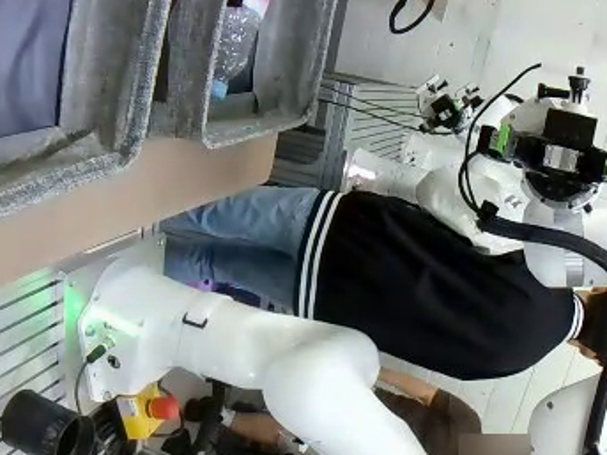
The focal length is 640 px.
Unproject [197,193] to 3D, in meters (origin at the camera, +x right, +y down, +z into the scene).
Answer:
(-0.133, -0.043, 0.798)

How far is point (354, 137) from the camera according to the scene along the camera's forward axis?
6.290 ft

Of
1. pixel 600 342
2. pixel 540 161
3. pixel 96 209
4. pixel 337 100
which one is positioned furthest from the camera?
pixel 337 100

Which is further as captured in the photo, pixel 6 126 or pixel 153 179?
pixel 153 179

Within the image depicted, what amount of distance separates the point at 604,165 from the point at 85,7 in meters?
0.468

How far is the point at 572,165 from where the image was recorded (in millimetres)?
551

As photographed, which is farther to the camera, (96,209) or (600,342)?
(600,342)

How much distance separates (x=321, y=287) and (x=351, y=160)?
0.538m

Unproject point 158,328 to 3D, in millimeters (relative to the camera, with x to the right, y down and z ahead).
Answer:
(-194, 130, 832)

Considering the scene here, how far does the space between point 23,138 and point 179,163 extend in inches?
10.61

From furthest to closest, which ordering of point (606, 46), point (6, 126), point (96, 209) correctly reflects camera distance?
point (606, 46) > point (96, 209) > point (6, 126)

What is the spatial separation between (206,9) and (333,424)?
1.556 ft

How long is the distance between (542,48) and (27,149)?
3243 mm

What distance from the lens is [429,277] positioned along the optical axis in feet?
4.759

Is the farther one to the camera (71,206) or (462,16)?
(462,16)

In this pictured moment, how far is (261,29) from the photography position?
816 mm

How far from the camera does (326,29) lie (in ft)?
2.711

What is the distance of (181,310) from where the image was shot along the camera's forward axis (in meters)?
0.840

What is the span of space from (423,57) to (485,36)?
36.1 centimetres

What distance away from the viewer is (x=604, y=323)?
29.40 inches

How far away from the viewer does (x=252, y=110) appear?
83.6 centimetres

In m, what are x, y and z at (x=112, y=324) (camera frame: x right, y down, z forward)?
(-0.259, 0.126, 0.835)

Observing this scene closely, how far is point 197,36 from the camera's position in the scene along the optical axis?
0.580 metres
